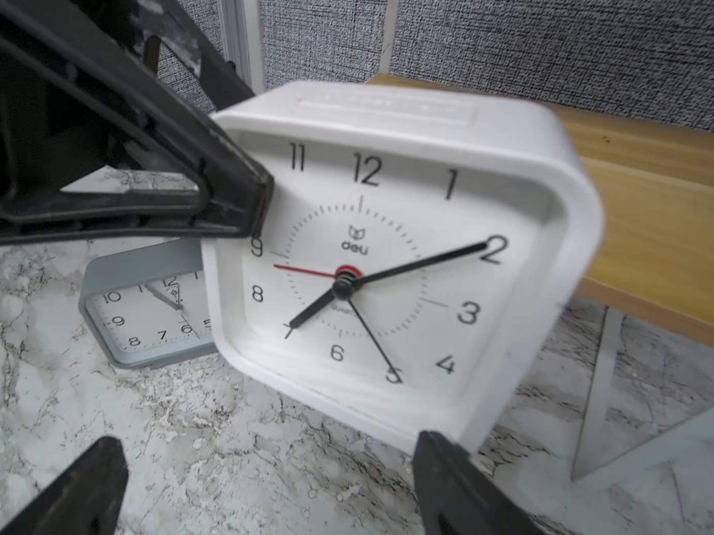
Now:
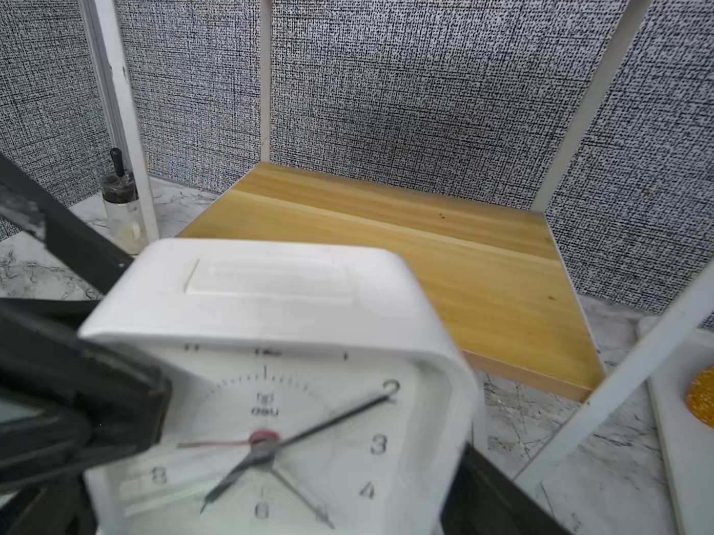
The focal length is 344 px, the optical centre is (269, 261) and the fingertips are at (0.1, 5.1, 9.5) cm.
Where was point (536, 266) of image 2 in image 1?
out of view
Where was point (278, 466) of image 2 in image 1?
[359, 305]
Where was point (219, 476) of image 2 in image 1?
[305, 304]
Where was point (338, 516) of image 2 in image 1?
[410, 383]
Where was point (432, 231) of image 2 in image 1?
[586, 155]
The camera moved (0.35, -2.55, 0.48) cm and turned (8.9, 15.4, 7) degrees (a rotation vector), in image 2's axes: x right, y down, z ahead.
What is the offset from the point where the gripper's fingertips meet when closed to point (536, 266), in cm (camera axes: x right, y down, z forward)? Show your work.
Match in image 1: out of view, so can't triangulate
Depth by eye ≈ 26.0 cm
Right of the camera = (x − centre x) × depth / focal length = (536 − 269) × 26.0 / 344 = 20.2 cm
Down from the camera = (y − centre y) × depth / focal length = (266 − 261) × 26.0 / 344 = 0.4 cm
Offset = (right, down, depth) − fingertips = (20.2, 0.4, 26.0) − (0.1, 5.1, 9.5) = (20.1, -4.7, 16.5) cm
Would the fingertips close on that exact spot? no
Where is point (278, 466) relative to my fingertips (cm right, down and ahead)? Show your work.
Match in image 1: (359, 305)
Lens distortion: small, but non-square pixels can throw off triangulation
Depth by eye ≈ 8.3 cm
Right of the camera ≈ 0.2 cm
Down from the camera ≈ 4.6 cm
Offset = (right, down, depth) − fingertips = (0.2, 4.6, 8.3) − (0.1, 5.1, 9.5) = (0.1, -0.5, -1.2) cm
Would the fingertips close on that exact spot? yes
